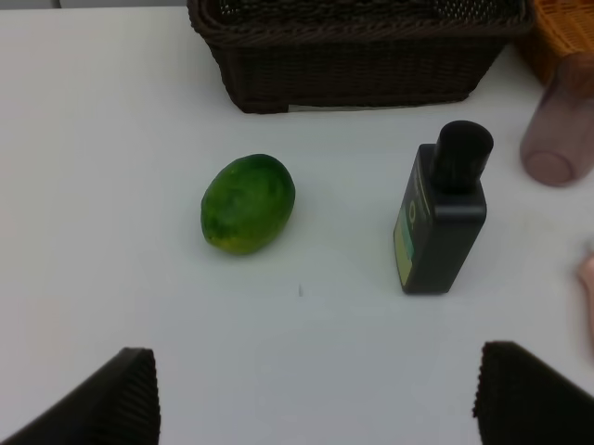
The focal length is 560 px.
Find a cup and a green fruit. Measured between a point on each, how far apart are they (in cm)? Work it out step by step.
Cup: pixel (557, 130), depth ≈ 45.9 cm
Green fruit: pixel (247, 203), depth ≈ 39.2 cm
Difference across the image ≈ 25.2 cm
Depth difference = 45.9 - 39.2 = 6.7 cm
Total distance = √(difference across the image² + depth difference²) = √(25.2² + 6.7²) = 26.1 cm
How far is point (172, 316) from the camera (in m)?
0.407
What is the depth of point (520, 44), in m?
0.604
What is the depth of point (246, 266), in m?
0.436
